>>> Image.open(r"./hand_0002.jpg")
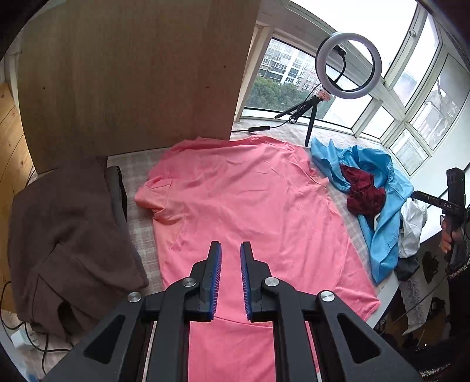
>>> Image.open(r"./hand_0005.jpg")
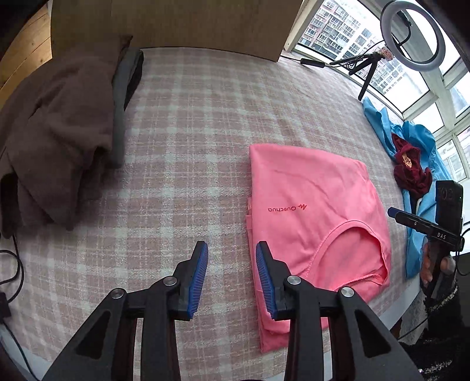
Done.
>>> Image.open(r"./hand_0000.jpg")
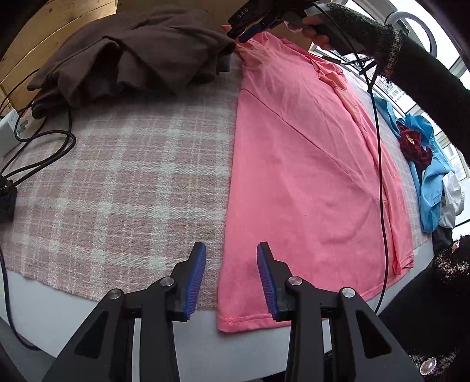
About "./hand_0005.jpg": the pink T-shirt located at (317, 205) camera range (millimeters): 175
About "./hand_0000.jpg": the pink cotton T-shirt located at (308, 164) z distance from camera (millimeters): 178
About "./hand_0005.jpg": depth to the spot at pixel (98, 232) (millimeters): 125
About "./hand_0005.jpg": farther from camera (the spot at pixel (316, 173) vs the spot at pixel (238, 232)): spot at pixel (316, 173)
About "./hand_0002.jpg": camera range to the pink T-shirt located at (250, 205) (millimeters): 354
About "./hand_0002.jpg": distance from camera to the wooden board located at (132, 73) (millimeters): 220
